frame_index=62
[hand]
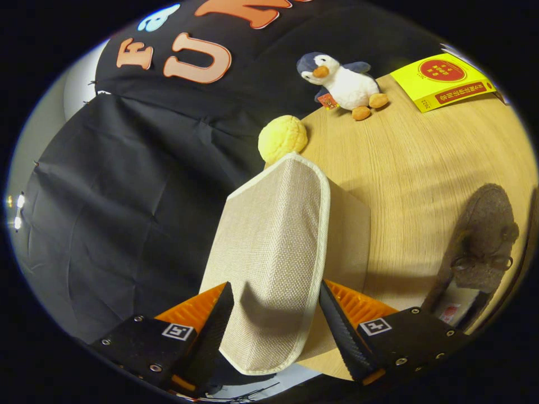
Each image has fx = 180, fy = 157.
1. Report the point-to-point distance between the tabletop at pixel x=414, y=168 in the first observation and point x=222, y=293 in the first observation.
In the real scene, the tabletop at pixel x=414, y=168 in the first observation and point x=222, y=293 in the first observation are separated by 330 millimetres, point to point.
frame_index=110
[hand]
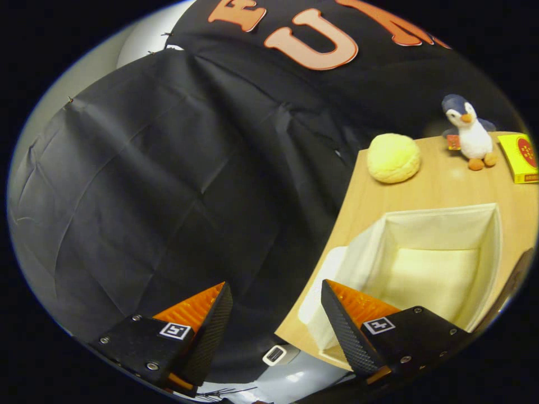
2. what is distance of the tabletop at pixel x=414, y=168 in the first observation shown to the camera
The tabletop at pixel x=414, y=168 in the first observation shown lies at roughly 230 millimetres from the camera.
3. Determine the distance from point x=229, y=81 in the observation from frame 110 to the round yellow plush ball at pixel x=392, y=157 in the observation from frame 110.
The distance separating point x=229, y=81 in the observation from frame 110 and the round yellow plush ball at pixel x=392, y=157 in the observation from frame 110 is roughly 811 millimetres.
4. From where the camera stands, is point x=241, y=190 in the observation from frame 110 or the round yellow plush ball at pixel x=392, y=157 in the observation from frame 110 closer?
Checking point x=241, y=190 in the observation from frame 110 against the round yellow plush ball at pixel x=392, y=157 in the observation from frame 110, the one with less depth is the round yellow plush ball at pixel x=392, y=157 in the observation from frame 110.
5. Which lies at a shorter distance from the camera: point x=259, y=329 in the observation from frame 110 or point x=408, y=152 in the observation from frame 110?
Depth-wise, of point x=259, y=329 in the observation from frame 110 and point x=408, y=152 in the observation from frame 110, the nearer is point x=408, y=152 in the observation from frame 110.
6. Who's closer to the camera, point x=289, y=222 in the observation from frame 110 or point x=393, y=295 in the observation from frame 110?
Comparing point x=289, y=222 in the observation from frame 110 with point x=393, y=295 in the observation from frame 110, the nearer to the camera is point x=393, y=295 in the observation from frame 110.
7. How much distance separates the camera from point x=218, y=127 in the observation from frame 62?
Looking through the camera, point x=218, y=127 in the observation from frame 62 is about 969 millimetres away.
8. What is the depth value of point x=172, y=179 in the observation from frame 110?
The range from the camera to point x=172, y=179 in the observation from frame 110 is 649 millimetres.
